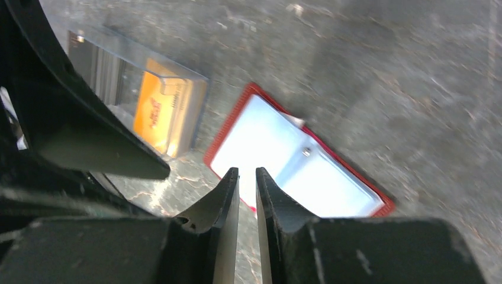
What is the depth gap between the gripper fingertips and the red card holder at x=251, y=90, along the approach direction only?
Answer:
10.6 cm.
